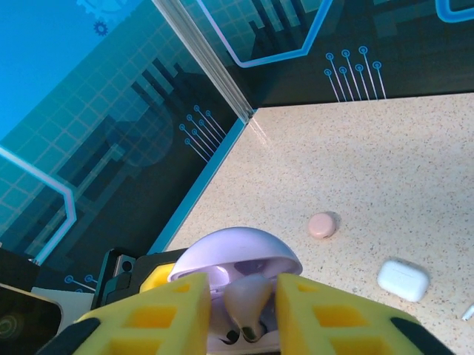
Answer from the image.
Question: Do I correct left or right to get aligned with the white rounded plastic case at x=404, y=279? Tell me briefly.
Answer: The white rounded plastic case at x=404, y=279? right.

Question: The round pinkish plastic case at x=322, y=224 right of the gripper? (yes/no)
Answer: Yes.

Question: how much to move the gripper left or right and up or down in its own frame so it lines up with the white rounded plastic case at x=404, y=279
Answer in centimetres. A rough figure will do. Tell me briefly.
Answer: Move 22cm to the right and 22cm down.

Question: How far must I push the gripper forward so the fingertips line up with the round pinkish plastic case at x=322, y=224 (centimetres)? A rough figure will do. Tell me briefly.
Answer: About 36cm along the axis.

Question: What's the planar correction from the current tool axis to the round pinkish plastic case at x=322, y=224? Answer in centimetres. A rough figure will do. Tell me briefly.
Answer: Move 15cm to the right and 22cm down.

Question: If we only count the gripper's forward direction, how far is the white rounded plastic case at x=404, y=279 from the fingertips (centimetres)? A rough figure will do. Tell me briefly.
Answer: 22cm from the fingertips.

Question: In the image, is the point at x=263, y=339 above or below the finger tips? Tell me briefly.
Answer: In the image, the point at x=263, y=339 is below the finger tips.

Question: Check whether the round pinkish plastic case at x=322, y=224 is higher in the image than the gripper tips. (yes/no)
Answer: Yes.

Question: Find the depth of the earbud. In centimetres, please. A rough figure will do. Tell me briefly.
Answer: About 9cm.

